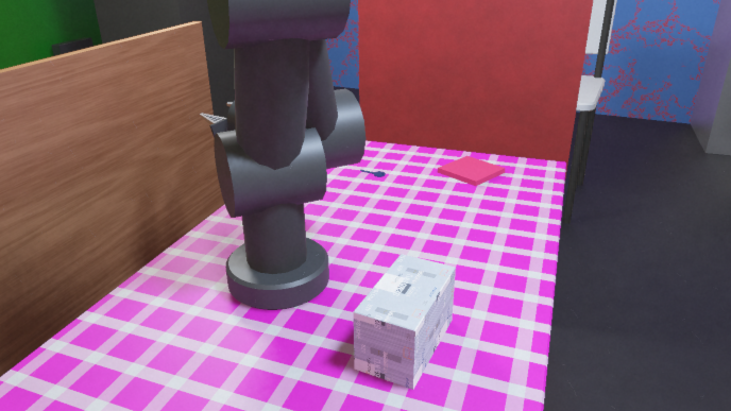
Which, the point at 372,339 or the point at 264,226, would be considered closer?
the point at 372,339

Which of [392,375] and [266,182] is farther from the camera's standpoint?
[266,182]

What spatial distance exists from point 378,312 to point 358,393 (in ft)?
0.26

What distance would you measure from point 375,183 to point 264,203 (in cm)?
39.6

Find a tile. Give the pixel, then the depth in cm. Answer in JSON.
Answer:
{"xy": [471, 170], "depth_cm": 99.8}

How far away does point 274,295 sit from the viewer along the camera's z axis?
63.9 centimetres

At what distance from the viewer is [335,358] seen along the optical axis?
1.902 feet

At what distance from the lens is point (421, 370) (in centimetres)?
55.4

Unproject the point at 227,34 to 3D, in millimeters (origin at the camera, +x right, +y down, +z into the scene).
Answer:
(-114, -141, 456)

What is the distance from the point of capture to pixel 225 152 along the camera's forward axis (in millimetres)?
577

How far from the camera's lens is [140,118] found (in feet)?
3.48

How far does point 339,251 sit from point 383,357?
251 mm

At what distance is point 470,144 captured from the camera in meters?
1.44

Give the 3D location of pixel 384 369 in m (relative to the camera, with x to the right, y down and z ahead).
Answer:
(0.018, 0.159, 0.546)

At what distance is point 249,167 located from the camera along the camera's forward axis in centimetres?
58.1

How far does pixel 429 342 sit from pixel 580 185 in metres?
2.06

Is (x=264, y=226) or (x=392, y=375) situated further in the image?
(x=264, y=226)

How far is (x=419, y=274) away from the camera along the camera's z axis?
23.23 inches

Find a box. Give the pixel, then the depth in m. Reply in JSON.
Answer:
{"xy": [404, 320], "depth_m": 0.522}
